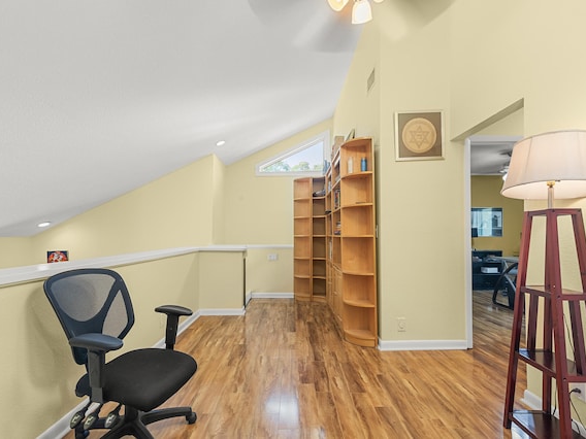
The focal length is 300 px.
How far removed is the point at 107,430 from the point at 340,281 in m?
2.44

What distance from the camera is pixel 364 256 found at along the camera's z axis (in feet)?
10.8

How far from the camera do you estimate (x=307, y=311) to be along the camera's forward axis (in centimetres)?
454

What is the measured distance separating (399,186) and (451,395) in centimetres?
184

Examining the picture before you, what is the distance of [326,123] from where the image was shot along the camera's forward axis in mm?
6434

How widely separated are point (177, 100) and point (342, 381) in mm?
2857

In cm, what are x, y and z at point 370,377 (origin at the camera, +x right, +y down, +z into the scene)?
(62, 126, 242)

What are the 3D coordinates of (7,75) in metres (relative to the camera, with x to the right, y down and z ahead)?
(-1.59, -0.80, 1.68)

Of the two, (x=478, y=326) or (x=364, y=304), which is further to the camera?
(x=478, y=326)

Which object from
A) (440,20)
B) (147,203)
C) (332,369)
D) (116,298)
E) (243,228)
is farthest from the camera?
(243,228)

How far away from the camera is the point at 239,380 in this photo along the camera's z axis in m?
2.36

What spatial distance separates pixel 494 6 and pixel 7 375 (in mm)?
3790

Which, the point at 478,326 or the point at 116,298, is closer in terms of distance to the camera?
the point at 116,298

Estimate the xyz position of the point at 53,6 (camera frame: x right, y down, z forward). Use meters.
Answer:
(-1.18, -1.04, 1.48)

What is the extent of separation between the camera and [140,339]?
8.62 ft

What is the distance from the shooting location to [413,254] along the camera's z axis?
3051 millimetres

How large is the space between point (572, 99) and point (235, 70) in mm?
2561

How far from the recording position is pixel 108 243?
5073 millimetres

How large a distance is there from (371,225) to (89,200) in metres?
3.96

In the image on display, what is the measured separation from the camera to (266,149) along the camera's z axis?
6.33m

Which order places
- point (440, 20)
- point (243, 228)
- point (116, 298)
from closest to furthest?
point (116, 298), point (440, 20), point (243, 228)

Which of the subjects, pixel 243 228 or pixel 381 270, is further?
pixel 243 228

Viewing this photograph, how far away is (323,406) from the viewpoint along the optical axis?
201 cm
